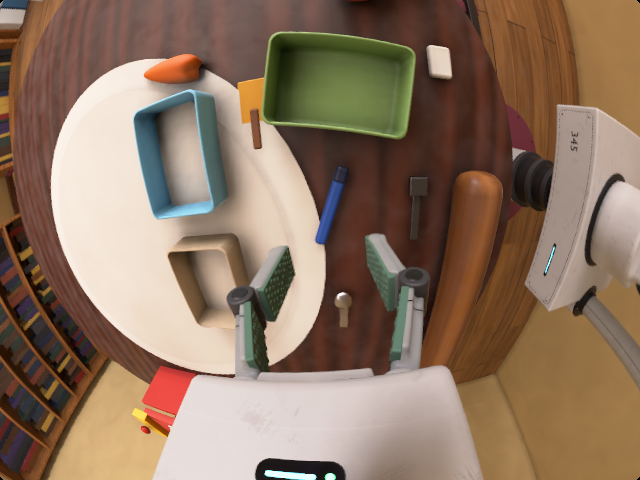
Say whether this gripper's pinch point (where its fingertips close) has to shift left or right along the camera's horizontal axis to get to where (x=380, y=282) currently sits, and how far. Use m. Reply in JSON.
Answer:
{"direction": "right", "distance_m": 0.029}

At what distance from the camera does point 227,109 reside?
0.719 ft

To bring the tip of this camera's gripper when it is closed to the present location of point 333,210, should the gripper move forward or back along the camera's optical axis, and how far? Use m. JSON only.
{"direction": "forward", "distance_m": 0.103}

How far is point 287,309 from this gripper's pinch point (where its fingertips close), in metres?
0.201

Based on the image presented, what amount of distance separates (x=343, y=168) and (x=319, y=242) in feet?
0.294

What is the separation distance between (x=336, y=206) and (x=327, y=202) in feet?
0.035

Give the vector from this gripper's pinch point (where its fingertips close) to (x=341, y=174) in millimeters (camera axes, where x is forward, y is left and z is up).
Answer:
(84, -17, 83)

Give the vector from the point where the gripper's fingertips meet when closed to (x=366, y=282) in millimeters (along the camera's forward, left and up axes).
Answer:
(156, -56, -42)

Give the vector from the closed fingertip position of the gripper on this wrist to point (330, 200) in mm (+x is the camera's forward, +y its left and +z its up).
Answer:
(98, -6, 58)

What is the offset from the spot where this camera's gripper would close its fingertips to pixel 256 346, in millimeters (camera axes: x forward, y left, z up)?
(-66, 32, -30)

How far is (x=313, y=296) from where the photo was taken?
0.322m

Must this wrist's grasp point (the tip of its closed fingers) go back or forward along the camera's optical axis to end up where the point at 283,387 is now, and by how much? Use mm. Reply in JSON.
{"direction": "back", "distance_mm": 103}

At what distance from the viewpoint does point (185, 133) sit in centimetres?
22.8

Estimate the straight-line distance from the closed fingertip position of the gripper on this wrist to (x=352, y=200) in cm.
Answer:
12.6

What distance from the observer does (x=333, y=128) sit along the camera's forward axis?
0.625 feet

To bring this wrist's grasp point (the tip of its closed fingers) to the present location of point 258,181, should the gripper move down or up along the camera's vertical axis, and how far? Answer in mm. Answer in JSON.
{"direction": "up", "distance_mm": 80}

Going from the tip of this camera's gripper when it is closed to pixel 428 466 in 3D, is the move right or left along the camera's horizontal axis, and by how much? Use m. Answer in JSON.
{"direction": "right", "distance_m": 0.016}

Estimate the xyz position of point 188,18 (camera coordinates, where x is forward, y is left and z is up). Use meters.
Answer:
(0.166, 0.156, 0.263)

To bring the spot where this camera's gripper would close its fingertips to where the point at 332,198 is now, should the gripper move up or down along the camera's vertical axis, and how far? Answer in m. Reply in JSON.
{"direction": "up", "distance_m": 0.060}
